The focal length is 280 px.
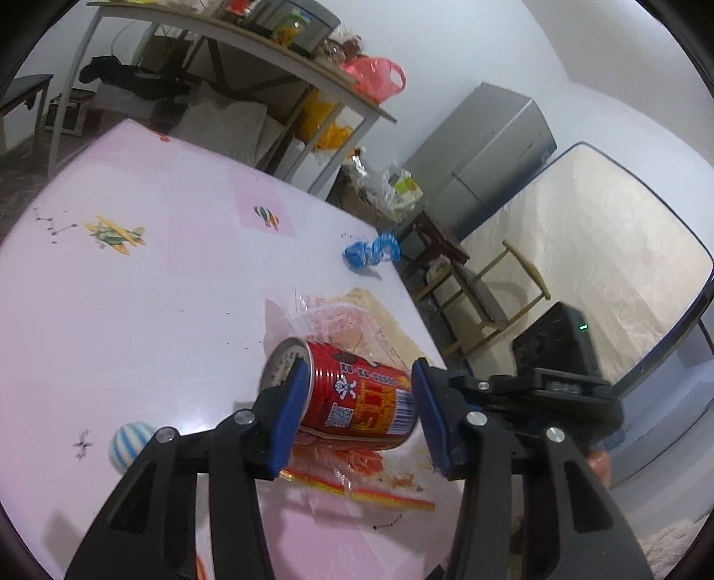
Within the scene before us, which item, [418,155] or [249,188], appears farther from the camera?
[418,155]

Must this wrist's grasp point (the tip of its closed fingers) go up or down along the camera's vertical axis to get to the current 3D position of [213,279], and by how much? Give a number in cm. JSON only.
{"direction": "up", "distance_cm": 5.5}

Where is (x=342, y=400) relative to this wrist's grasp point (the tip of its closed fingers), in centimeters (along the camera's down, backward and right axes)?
(1.9, -1.0, -0.7)

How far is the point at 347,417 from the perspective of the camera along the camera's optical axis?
0.141 metres

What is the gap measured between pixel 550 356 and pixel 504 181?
6.790 feet

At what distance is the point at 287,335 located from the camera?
0.848ft

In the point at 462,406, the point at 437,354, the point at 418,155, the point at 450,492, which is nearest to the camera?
the point at 462,406

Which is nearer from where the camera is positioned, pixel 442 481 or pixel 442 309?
pixel 442 481

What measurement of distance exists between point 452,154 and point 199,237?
199.8 centimetres

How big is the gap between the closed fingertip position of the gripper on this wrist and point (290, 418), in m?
0.046

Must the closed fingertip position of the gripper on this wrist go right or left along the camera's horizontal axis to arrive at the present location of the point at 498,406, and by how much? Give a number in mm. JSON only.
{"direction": "right", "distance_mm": 89}

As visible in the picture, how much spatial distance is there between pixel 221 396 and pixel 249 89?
68.08 inches

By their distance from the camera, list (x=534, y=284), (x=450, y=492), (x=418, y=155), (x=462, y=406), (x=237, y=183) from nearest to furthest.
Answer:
(x=462, y=406), (x=450, y=492), (x=237, y=183), (x=534, y=284), (x=418, y=155)

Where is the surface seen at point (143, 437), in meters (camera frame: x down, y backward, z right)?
(0.084, -0.115, -0.131)

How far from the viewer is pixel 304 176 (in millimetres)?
1546

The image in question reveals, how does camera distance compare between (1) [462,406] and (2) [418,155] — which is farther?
(2) [418,155]

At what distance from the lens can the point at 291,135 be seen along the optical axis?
4.611 feet

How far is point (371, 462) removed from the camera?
0.204 metres

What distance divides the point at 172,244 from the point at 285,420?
0.236m

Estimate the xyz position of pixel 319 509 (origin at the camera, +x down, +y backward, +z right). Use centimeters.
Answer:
(15.1, -15.6, -2.7)

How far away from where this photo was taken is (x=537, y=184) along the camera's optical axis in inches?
62.61

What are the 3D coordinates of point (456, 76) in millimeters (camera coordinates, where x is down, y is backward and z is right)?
(-1839, -1587, 826)

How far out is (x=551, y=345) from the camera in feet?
0.623

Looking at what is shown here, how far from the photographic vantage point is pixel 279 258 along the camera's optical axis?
1.084 ft

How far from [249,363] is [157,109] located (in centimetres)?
105.8

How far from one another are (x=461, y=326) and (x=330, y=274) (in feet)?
5.105

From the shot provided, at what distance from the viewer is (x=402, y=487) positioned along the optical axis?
20.9cm
